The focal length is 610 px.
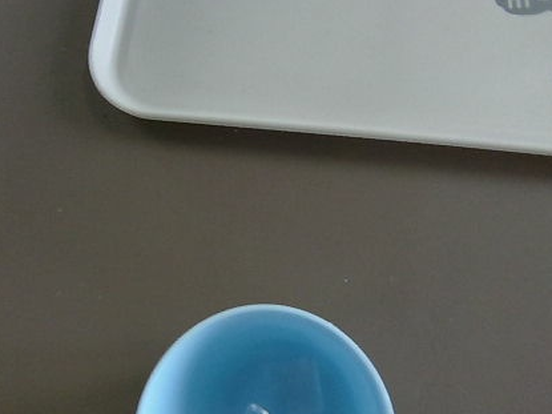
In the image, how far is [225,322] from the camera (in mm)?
192

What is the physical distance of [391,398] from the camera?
259mm

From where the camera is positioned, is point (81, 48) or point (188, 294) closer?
point (188, 294)

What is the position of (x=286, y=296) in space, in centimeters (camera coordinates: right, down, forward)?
(0.5, 3.9, 27.0)

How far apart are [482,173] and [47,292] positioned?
203mm

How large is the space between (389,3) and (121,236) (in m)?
0.169

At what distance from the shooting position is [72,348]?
0.891ft

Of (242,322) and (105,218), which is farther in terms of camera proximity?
(105,218)

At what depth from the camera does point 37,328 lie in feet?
0.901

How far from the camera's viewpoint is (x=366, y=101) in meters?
0.287

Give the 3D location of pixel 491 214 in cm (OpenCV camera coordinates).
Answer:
(9.3, 0.3, 27.2)

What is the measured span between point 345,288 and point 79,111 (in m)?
0.154

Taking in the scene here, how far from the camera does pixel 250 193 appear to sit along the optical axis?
28.2 centimetres

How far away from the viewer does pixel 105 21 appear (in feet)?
0.978

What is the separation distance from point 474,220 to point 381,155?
49 millimetres

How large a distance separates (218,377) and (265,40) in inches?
6.28

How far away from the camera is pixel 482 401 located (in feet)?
0.837

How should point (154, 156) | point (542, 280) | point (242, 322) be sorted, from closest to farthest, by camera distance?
1. point (242, 322)
2. point (542, 280)
3. point (154, 156)

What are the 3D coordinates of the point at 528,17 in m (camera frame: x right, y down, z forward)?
(0.118, -0.088, 0.290)

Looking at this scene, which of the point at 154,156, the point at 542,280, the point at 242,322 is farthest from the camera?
the point at 154,156

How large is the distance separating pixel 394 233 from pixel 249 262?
0.065m

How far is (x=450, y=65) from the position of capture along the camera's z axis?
0.943ft

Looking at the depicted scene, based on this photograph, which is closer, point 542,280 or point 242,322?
point 242,322
